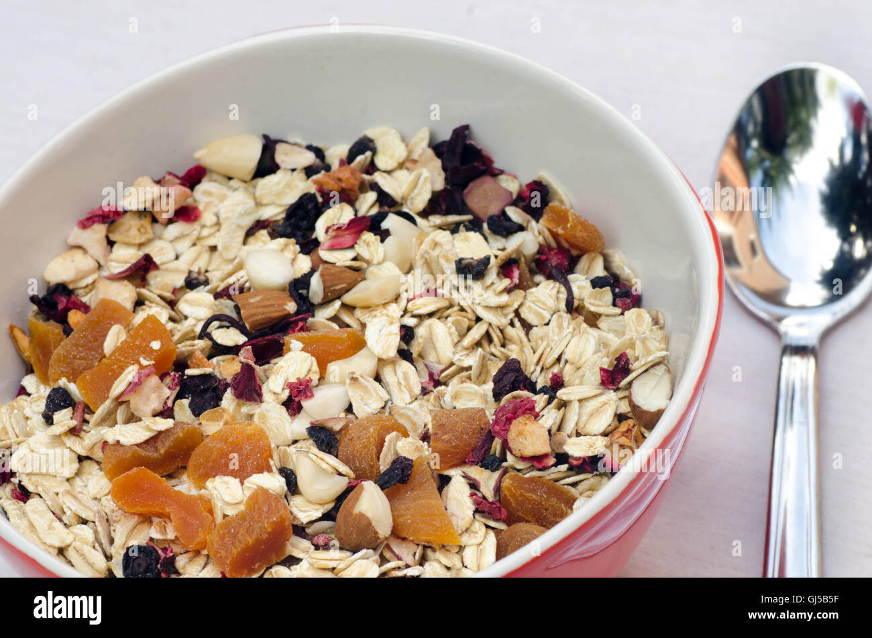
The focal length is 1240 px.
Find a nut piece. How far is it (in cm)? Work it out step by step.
Position in the image: (363, 518)
Opposite edges: (352, 551), (375, 484)
Size in the image = √((375 − 352)² + (551 − 484)²) = 71 px
Actual size ≈ 1.4 cm
Depth = focal length × actual size ÷ size in the image = 1240 × 1.4 ÷ 71 = 24.5 cm
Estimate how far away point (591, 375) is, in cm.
27.2
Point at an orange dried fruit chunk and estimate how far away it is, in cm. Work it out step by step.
Position in the image: (165, 504)
Opposite edges: (115, 478), (211, 530)
Size in the image = √((211 − 115)² + (530 − 478)²) = 109 px
Actual size ≈ 2.2 cm
Depth = focal length × actual size ÷ size in the image = 1240 × 2.2 ÷ 109 = 25.0 cm
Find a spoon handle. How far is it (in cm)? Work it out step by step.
Position in the image: (794, 467)
Opposite edges: (791, 575), (798, 338)
Size in the image = √((798 − 791)² + (575 − 338)²) = 237 px
Actual size ≈ 5.6 cm
Depth = focal length × actual size ÷ size in the image = 1240 × 5.6 ÷ 237 = 29.3 cm
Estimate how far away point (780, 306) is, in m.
0.327
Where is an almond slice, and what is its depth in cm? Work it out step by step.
Position in the image: (264, 308)
Opposite edges: (239, 309), (296, 306)
Size in the image = √((296 − 239)² + (309 − 306)²) = 57 px
Actual size ≈ 1.3 cm
Depth = focal length × actual size ÷ size in the image = 1240 × 1.3 ÷ 57 = 28.3 cm
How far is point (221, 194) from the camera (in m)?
0.310
